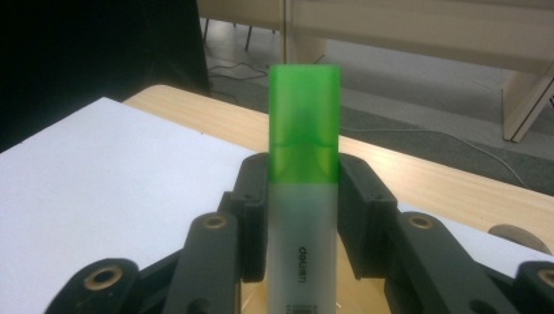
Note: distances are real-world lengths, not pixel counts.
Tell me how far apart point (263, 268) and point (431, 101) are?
1.868m

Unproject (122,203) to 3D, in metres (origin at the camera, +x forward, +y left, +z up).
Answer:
(0.282, 0.154, -0.046)

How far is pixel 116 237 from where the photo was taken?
253 mm

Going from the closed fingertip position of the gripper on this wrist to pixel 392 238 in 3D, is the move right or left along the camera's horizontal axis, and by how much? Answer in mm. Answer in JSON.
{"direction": "right", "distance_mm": 18}

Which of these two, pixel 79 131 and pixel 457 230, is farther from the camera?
pixel 79 131

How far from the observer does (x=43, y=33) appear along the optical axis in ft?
2.536

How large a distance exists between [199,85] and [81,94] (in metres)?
0.509

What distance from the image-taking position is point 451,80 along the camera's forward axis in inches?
71.95

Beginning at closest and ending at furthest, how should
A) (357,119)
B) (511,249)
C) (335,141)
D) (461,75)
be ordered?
(335,141)
(511,249)
(357,119)
(461,75)

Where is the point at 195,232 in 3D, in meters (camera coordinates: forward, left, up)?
(0.062, 0.018, -0.016)

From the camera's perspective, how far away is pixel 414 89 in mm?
1761

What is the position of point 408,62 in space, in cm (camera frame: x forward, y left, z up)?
(202.5, -94.3, 67.9)

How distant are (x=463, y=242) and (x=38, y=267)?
358 mm

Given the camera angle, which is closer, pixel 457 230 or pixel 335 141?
pixel 335 141

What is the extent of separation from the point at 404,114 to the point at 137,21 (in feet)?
4.439

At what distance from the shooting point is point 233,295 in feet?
0.152

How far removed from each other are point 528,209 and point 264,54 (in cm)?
205.9

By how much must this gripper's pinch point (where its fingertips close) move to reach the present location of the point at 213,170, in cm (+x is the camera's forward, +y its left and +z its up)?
(20.0, 7.8, -0.9)

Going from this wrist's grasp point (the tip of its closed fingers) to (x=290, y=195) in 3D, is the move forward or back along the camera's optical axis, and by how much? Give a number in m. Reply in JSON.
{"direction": "back", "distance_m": 0.033}

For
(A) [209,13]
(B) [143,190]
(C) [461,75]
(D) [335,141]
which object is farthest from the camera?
(C) [461,75]

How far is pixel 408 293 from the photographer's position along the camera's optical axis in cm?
6.0

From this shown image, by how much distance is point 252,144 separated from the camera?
1.226ft

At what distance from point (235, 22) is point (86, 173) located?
5.100 feet

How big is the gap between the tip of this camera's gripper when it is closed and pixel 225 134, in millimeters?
292

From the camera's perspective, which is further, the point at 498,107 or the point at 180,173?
the point at 498,107

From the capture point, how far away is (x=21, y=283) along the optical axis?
0.739 feet

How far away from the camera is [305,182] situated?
0.078 m
